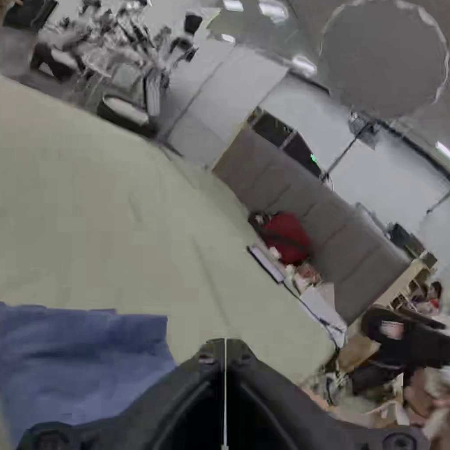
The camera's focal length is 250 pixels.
> To retreat from the grey headboard at <352, 253>, should a gripper at the image's centre head left or right in the picture?
left
> Which way should the camera turn, left or right, for the grey headboard at <352, 253> to leave the frame before whatever is at the centre of the current view does?
left
